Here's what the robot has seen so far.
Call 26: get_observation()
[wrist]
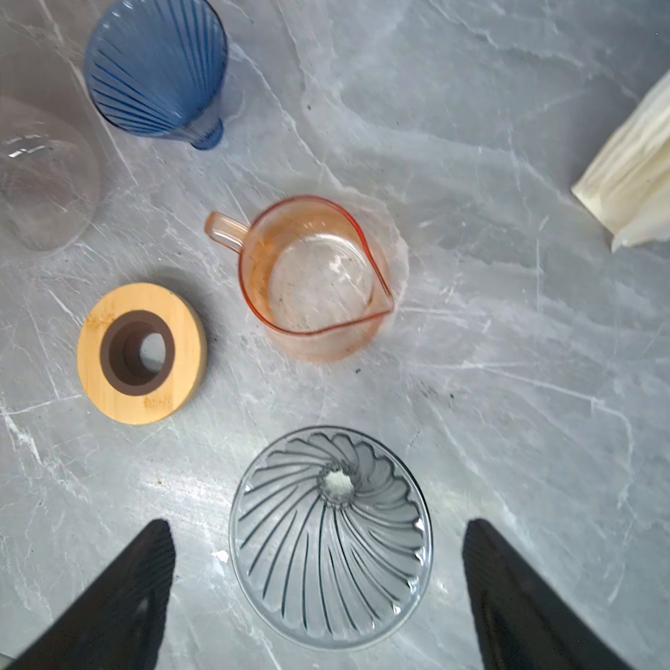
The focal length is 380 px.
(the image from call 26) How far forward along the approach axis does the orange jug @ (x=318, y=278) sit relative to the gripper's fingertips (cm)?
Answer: Looks like 21.9 centimeters.
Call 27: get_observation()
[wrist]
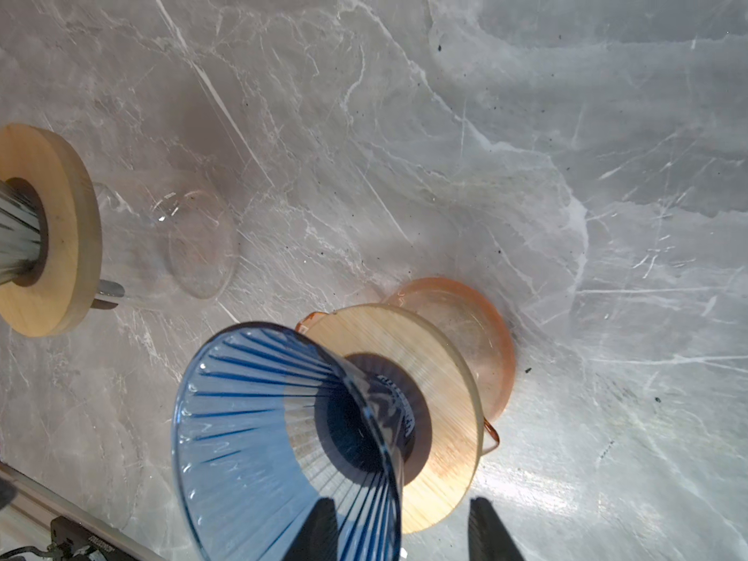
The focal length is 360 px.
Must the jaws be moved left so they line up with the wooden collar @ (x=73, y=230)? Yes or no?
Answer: Yes.
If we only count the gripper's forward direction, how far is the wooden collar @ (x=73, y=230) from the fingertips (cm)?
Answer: 13.7 centimeters along the approach axis.
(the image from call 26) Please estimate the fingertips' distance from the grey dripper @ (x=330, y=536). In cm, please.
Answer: I estimate 20.6 centimeters.
